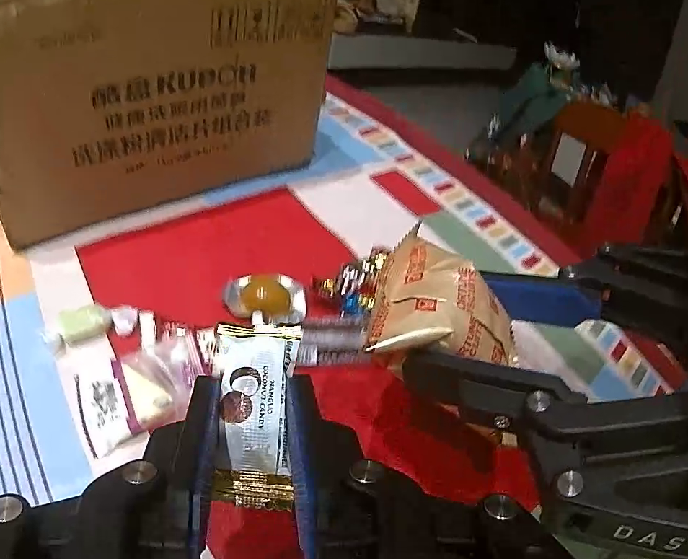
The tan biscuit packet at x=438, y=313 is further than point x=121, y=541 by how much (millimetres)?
Around 82 millimetres
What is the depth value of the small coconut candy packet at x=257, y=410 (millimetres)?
Around 116 millimetres
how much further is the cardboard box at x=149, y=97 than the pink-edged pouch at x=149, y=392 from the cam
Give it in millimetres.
Around 46 millimetres
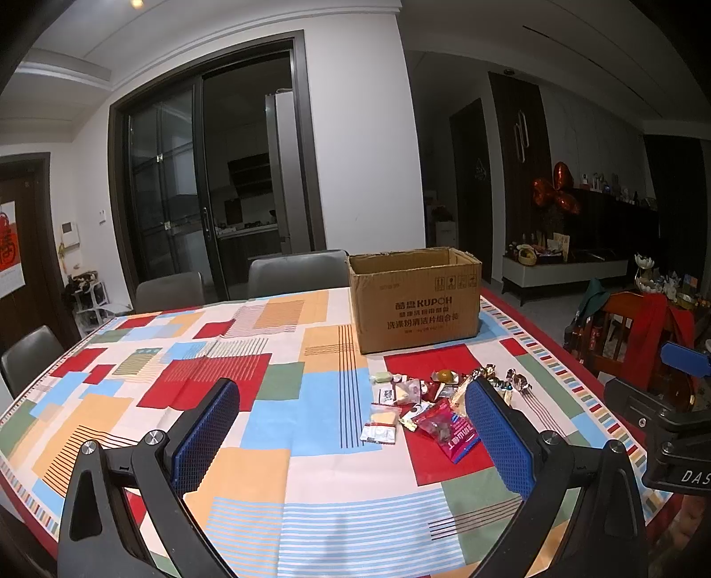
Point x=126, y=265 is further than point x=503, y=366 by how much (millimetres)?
Around 1120 millimetres
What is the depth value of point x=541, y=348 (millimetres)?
Around 424 millimetres
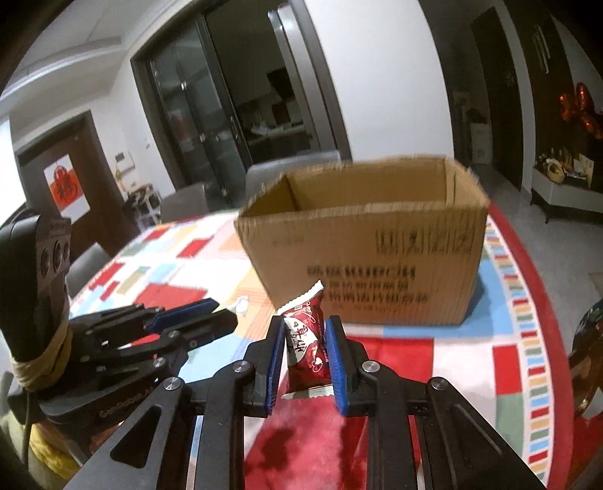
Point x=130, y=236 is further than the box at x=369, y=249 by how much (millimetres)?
Around 1695 millimetres
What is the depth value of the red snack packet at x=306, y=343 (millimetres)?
Around 112 millimetres
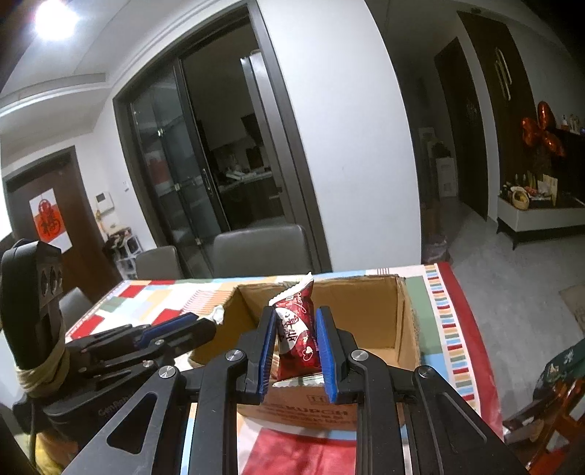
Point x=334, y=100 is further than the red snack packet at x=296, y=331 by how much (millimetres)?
Around 868 millimetres
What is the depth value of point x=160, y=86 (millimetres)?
Around 1202 millimetres
